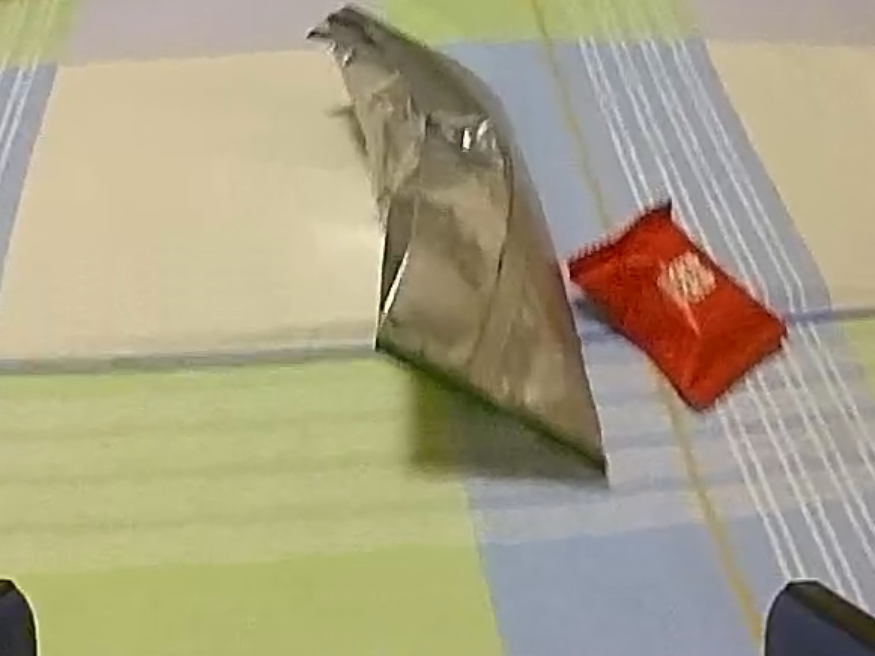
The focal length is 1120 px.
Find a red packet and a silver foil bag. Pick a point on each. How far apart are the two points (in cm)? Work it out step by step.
Red packet: pixel (653, 282), depth: about 36.2 cm
Silver foil bag: pixel (478, 309), depth: about 31.0 cm
Difference in the image plane: about 6.2 cm
Depth difference = 36.2 - 31.0 = 5.2 cm
Straight-line distance = sqrt(difference in the image plane^2 + depth difference^2) = sqrt(6.2^2 + 5.2^2) = 8.1 cm
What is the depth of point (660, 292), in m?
0.361
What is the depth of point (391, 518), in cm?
31.7
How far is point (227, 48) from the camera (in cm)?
48.1
